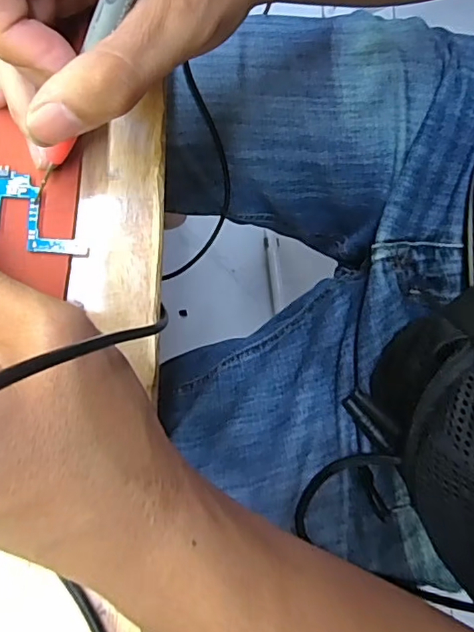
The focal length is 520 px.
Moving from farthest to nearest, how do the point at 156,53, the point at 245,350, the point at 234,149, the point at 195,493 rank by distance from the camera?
the point at 245,350 > the point at 234,149 > the point at 195,493 > the point at 156,53

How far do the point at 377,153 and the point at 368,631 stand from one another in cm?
28.1

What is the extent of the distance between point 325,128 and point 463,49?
0.118 m

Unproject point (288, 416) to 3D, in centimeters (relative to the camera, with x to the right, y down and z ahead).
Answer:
(3.0, 6.4, 40.9)

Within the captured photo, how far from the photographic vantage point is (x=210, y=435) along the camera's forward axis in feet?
1.377

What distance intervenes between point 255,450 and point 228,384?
5.5 centimetres

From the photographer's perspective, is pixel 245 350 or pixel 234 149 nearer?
pixel 234 149

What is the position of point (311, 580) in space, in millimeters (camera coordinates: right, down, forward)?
(19, 75, 187)

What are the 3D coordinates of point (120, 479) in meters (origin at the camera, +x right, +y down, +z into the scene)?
(-0.032, 0.041, 0.148)

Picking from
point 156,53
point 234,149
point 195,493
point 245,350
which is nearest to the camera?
point 156,53

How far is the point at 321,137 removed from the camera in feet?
1.181

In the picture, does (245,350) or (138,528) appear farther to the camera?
(245,350)

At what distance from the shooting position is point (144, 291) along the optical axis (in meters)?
0.205

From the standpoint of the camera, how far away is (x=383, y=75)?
34.8 cm

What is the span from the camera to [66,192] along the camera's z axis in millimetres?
191

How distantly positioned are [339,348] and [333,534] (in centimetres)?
11.7

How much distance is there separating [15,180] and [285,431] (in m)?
0.278

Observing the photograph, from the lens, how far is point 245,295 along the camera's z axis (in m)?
0.949

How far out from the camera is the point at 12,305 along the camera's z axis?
14.0cm

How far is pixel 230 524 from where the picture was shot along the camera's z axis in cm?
17.6

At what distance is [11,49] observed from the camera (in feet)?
0.437

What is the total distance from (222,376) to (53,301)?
30.9cm
